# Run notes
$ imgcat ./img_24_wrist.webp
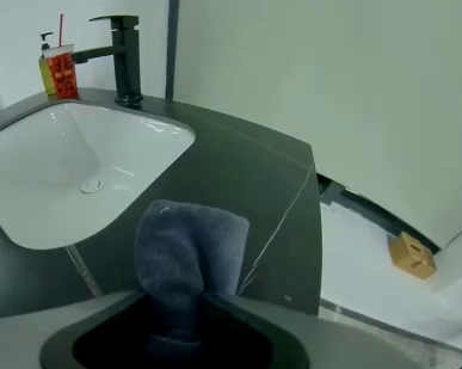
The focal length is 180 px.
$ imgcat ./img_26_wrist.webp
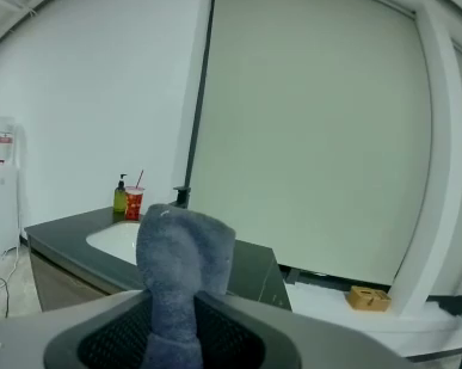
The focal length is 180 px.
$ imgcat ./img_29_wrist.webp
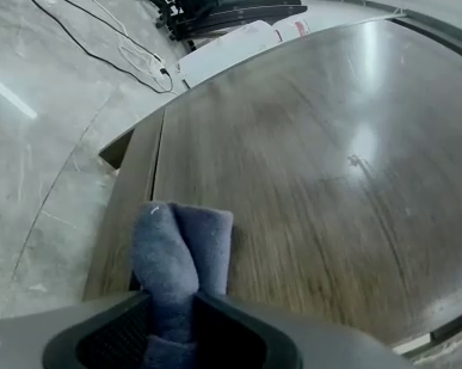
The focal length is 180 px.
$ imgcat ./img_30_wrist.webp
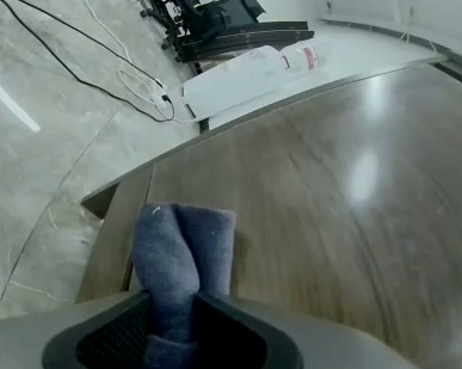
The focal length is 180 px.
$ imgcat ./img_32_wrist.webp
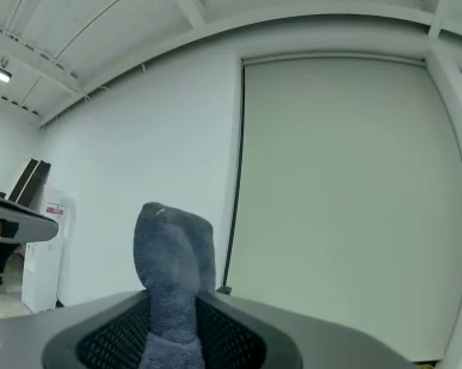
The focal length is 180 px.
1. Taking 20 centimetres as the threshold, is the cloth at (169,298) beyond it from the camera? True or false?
False
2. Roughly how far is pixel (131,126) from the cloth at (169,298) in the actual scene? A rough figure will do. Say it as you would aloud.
One hundred sixty-one centimetres
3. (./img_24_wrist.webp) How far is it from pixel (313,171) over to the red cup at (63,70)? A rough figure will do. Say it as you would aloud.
Fifty-eight centimetres
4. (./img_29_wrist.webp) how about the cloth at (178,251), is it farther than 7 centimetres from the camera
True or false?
True
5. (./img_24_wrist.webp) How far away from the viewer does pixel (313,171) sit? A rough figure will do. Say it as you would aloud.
Twenty-eight centimetres
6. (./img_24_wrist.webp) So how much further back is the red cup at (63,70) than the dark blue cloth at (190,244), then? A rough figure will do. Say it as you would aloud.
Eighteen centimetres
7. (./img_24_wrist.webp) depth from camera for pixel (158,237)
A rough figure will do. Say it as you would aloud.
Ten centimetres
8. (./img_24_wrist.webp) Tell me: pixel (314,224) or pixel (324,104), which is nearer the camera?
Pixel (314,224)
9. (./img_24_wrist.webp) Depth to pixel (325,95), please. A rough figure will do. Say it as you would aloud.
Fifty-five centimetres
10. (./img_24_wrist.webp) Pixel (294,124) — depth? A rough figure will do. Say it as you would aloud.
Sixty-four centimetres
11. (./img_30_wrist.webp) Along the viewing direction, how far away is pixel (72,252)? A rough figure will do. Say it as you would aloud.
Twenty-three centimetres
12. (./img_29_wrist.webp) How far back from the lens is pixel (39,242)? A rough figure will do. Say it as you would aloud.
Sixteen centimetres
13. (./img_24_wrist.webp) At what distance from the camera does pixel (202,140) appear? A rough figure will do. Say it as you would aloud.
Twenty-seven centimetres
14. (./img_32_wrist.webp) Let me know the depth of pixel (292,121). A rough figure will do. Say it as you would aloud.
One hundred seventeen centimetres
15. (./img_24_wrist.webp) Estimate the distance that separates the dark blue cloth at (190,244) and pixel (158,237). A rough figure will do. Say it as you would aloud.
Two centimetres
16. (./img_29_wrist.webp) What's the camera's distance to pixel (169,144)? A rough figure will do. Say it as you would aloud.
Twenty-three centimetres
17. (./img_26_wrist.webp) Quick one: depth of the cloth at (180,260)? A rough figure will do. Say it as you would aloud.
Ten centimetres
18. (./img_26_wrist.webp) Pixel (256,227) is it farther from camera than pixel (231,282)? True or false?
True
